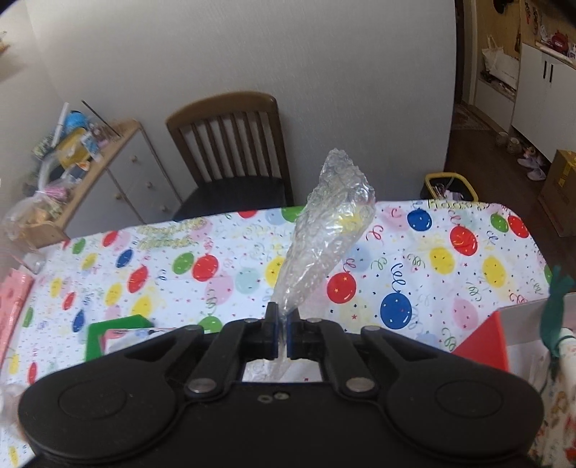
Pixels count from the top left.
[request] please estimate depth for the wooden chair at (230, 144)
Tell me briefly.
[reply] Depth: 40 inches.
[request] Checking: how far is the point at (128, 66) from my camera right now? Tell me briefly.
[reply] Around 28 inches.
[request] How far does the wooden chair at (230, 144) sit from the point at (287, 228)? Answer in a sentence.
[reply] I'd say 30 inches.
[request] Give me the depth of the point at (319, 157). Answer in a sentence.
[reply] That's 42 inches.
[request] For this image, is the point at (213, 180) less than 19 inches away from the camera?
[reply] no
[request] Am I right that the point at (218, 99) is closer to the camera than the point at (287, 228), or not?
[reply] no
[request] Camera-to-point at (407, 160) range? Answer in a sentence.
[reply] I'd say 42 inches.
